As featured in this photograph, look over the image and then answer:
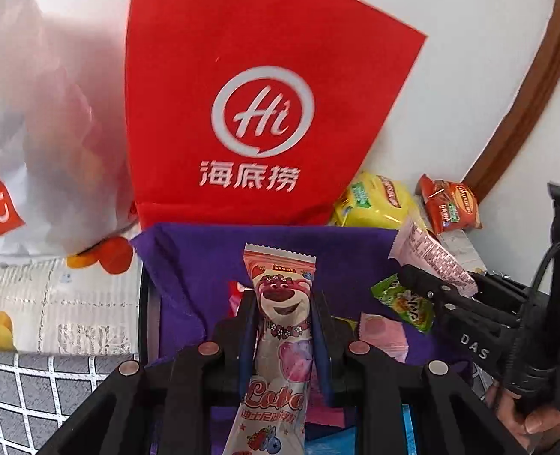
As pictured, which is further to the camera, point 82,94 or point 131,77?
point 82,94

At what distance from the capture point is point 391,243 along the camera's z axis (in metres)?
0.333

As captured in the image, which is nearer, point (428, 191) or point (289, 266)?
point (289, 266)

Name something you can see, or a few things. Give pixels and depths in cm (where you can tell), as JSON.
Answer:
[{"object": "red Hi paper bag", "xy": [261, 105], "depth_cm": 19.3}, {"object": "white Miniso bag", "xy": [17, 156]}, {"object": "green pack", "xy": [405, 309], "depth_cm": 26.5}, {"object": "purple fabric bin", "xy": [193, 259], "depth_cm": 25.6}, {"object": "pink pack", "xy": [383, 336], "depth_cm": 23.3}]

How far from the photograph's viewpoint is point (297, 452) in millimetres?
68

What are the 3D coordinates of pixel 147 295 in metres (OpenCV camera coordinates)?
(-0.117, 0.060, 0.207)

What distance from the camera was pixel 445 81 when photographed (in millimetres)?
320

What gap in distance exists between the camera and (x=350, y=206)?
0.335 meters

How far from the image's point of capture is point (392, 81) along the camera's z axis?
0.618ft

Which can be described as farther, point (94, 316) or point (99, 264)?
point (99, 264)

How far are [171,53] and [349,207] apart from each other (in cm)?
27.2

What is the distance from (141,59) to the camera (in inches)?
5.37

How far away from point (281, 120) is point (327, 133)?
45 millimetres

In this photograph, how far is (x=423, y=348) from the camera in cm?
25.2

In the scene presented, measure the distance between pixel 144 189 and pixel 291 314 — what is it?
195 millimetres

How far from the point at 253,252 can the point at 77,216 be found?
0.620 feet

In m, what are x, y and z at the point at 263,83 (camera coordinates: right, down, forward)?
(-0.013, -0.109, 0.179)

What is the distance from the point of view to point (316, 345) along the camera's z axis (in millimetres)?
90
